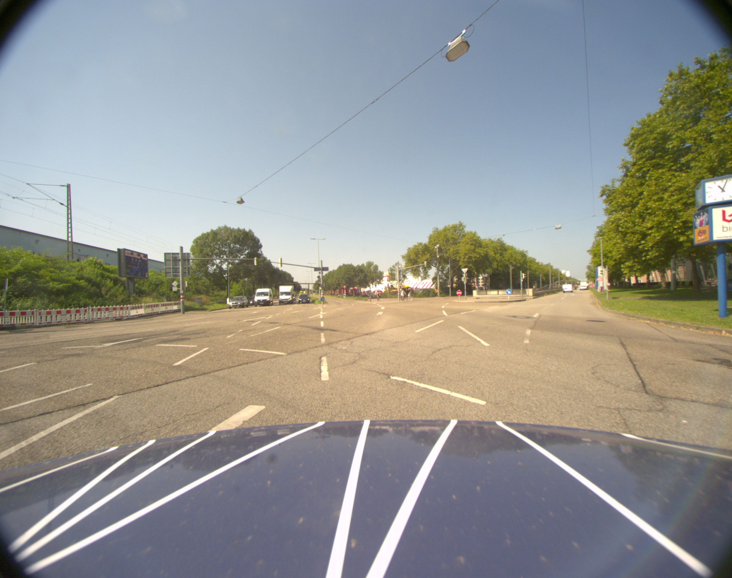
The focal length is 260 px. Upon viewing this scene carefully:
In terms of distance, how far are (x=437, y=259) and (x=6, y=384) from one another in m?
57.9

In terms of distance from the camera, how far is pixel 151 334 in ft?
36.4

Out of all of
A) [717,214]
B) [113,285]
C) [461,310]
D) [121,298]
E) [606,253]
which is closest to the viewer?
[717,214]

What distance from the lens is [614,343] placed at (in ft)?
23.8

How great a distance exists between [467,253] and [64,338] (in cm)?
5654

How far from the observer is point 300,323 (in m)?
11.8

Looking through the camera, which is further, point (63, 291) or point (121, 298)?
point (121, 298)

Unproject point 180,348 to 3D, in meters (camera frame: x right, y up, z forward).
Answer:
(-5.46, -1.66, 7.51)

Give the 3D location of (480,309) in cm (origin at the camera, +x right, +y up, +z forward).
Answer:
(769, -121, 1747)

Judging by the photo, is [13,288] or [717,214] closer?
[717,214]

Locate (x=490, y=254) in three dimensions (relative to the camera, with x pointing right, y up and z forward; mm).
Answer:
(30920, 9366, 64520)

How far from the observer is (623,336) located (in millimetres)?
8071

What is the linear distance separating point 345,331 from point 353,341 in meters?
1.78

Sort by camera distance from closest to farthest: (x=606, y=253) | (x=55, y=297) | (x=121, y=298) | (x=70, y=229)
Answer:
(x=55, y=297), (x=121, y=298), (x=70, y=229), (x=606, y=253)

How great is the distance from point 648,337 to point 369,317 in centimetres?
1016

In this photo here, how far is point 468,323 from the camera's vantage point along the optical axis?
10.8m

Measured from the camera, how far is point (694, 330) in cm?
859

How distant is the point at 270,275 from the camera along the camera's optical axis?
78.2 m

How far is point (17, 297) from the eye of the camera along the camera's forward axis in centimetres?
1733

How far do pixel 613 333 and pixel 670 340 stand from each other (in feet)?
4.10

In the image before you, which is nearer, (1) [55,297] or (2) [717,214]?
(2) [717,214]

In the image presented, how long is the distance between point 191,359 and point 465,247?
180 feet

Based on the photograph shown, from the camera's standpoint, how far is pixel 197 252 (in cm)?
3867
